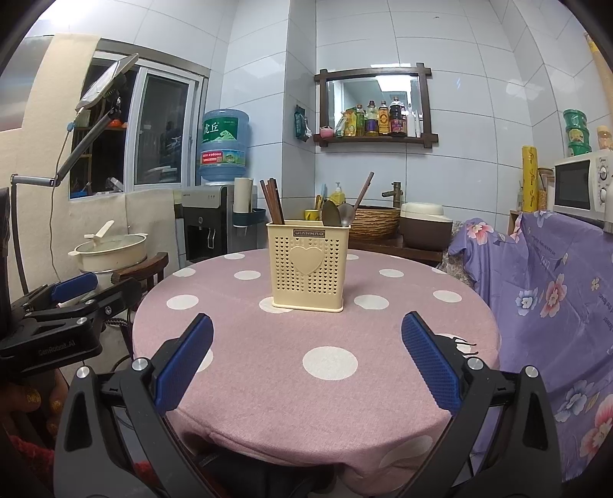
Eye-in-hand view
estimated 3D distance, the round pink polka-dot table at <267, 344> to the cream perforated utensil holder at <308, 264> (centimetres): 15.2
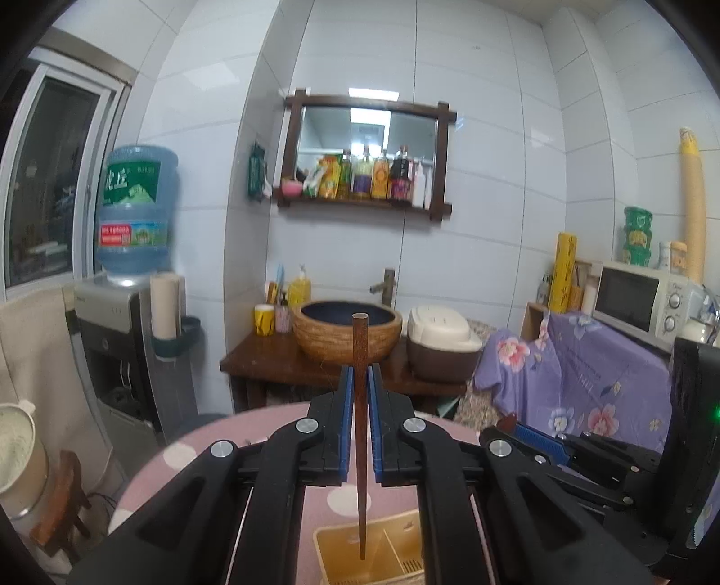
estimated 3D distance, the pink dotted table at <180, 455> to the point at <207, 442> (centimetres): 6.8
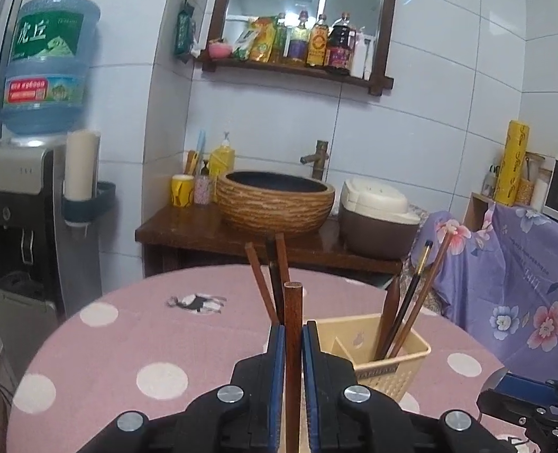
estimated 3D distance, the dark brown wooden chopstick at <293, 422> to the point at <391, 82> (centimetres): 128.9
